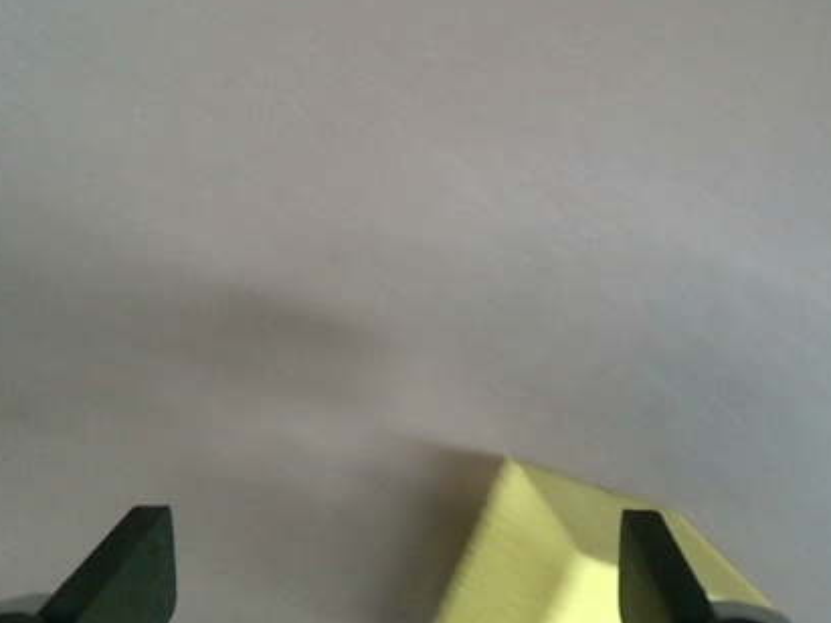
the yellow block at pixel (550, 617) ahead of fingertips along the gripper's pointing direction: 2.2 cm.
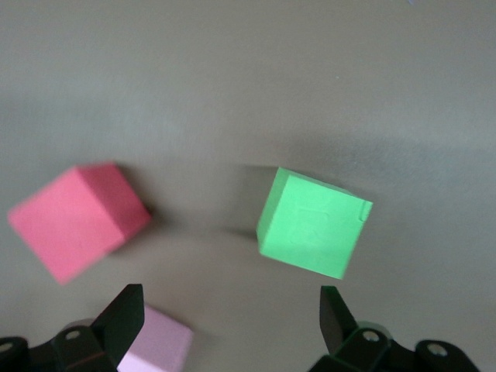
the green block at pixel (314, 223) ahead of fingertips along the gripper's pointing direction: 4.8 cm.
